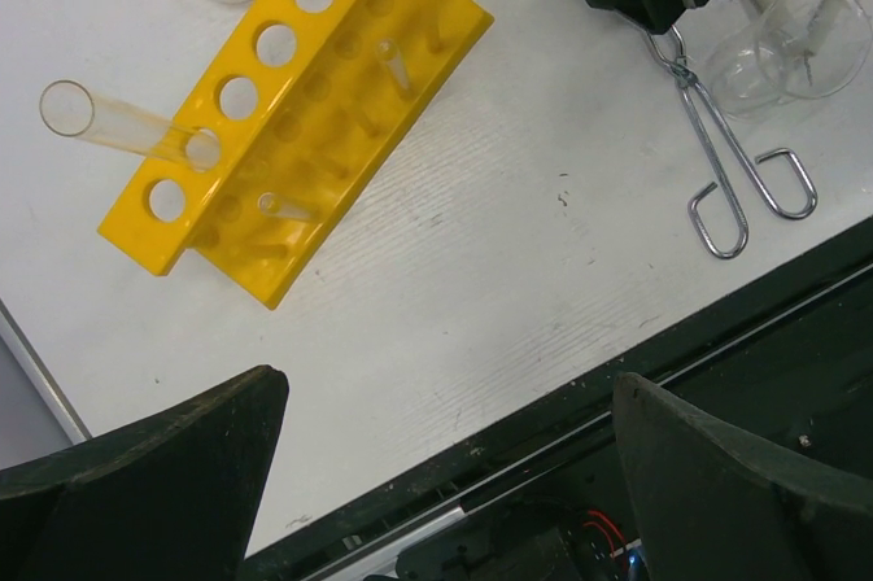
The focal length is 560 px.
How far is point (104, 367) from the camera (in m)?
0.387
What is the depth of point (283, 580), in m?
0.410
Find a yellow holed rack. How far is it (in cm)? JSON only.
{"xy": [382, 48], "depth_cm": 27.7}
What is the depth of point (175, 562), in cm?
9.5
